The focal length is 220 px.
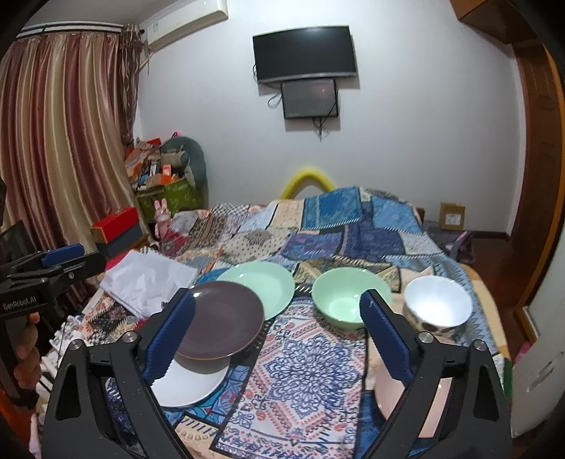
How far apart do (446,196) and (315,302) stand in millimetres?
1710

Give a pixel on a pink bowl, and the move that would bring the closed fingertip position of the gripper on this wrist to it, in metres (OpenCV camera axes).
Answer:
[388, 392], offset (0.147, 0.172, 0.075)

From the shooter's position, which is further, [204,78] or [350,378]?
[204,78]

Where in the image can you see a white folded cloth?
(148, 281)

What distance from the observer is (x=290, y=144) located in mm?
1527

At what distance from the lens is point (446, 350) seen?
5.4 centimetres

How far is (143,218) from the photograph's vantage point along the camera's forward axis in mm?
1575

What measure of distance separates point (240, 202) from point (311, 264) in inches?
57.37

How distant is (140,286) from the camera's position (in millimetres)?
699

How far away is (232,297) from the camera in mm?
404

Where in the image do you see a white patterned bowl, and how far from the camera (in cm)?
(438, 305), 32.1 cm

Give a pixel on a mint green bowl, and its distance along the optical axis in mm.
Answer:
[344,298], 395 mm

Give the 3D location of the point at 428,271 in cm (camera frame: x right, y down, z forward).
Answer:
(33.3, 8.1, 39.1)

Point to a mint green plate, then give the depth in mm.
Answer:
(259, 284), 470 mm

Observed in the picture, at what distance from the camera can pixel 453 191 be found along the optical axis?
4.292 feet

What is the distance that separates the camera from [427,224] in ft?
4.35

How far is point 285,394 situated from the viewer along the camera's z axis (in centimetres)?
23.9

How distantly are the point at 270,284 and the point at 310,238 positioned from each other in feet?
1.11

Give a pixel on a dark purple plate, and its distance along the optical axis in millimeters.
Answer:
(220, 323), 359 millimeters

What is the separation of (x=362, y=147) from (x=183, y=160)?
139.3 cm

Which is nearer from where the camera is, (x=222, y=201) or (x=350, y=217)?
(x=350, y=217)

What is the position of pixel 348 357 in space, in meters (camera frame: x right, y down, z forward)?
(0.105, 0.179, 0.268)

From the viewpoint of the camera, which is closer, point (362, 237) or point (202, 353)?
point (202, 353)
